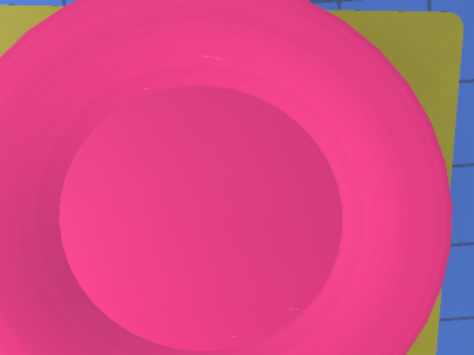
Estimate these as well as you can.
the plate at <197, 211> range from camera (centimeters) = 41.4
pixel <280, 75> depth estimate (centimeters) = 38.6
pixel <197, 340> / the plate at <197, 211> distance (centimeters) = 7.9
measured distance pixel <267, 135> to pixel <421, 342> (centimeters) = 15.6
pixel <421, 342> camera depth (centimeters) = 43.9
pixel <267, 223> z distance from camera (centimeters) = 41.5
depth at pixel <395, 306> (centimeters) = 41.6
